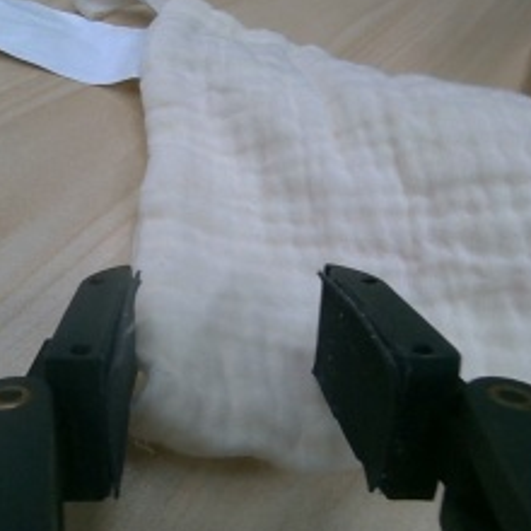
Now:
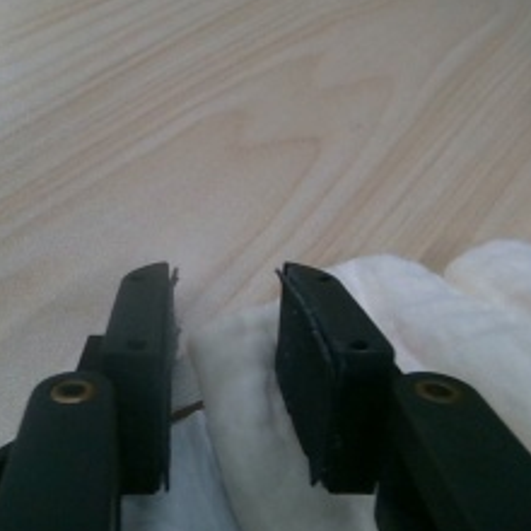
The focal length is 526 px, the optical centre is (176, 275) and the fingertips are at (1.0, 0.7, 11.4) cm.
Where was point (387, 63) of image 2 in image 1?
[294, 30]
